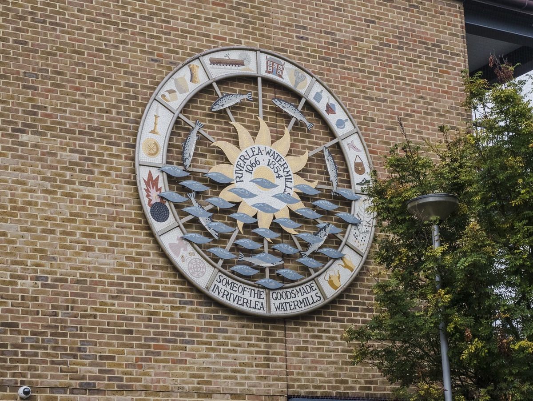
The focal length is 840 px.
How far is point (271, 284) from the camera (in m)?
11.477
